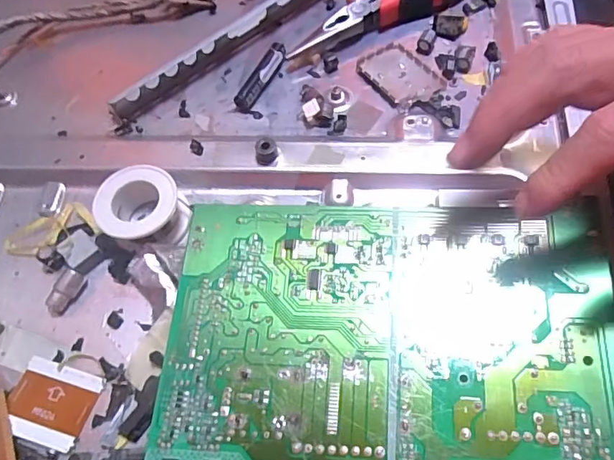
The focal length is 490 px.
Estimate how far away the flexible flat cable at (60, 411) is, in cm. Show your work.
Edges: (10, 391), (89, 419)
True size ≈ 3.9 cm
Size in pixels = √((89 - 10)² + (419 - 391)²) = 84 px
Distance = focal length · true size / size in pixels = 490 · 3.9 / 84 = 22.8 cm
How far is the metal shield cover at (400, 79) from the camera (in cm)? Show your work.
Edges: (372, 50), (427, 101)
True size ≈ 4.7 cm
Size in pixels = √((427 - 372)² + (101 - 50)²) = 75 px
Distance = focal length · true size / size in pixels = 490 · 4.7 / 75 = 30.7 cm
